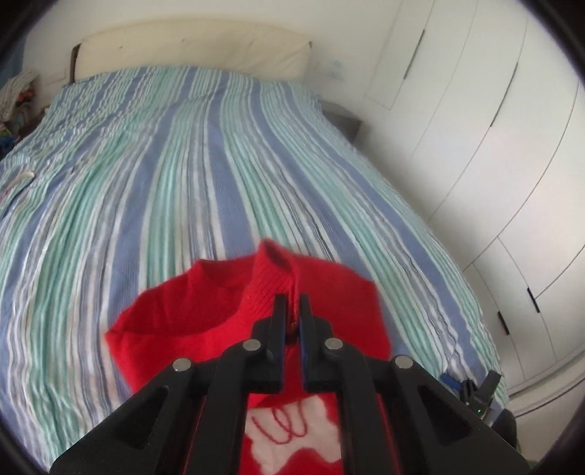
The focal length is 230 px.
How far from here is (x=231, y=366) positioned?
6.2cm

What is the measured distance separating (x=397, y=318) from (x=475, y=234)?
947mm

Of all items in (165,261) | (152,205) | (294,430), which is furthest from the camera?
(152,205)

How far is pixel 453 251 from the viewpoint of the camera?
1.049 metres

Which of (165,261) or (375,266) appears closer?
(165,261)

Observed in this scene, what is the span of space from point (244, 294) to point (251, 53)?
1.386m

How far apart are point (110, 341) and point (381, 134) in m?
1.848

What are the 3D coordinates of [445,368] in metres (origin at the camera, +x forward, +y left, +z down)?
(0.311, -0.303, 0.244)

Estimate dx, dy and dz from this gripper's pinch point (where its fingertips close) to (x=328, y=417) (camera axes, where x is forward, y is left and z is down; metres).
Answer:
(0.093, -0.050, 0.189)

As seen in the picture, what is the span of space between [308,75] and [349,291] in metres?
1.669

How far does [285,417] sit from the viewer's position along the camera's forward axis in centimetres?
21.8

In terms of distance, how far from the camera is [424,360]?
12.49 inches

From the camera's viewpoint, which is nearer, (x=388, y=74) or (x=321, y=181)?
(x=321, y=181)

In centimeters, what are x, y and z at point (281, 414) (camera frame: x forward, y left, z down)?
(22.0, 1.0, 21.2)

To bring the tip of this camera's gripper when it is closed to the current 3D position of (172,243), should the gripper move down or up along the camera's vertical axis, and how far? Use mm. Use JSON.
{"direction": "up", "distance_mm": 34}

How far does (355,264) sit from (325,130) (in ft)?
2.321

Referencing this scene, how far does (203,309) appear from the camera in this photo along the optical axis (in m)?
0.279

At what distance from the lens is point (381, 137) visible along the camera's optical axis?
4.921ft

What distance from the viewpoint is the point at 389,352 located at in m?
0.293

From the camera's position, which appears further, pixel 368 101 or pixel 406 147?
pixel 368 101

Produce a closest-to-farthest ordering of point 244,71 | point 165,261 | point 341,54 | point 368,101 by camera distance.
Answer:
point 165,261 → point 244,71 → point 341,54 → point 368,101

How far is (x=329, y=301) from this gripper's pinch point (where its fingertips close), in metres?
0.205

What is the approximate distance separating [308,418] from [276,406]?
45 millimetres

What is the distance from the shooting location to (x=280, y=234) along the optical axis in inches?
16.34

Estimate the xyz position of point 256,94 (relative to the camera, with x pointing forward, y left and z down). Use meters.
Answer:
(0.983, 0.172, -0.761)

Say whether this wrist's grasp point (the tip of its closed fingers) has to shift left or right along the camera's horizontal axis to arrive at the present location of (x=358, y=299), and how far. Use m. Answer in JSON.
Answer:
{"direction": "right", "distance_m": 0.109}

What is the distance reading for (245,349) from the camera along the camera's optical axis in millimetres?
70
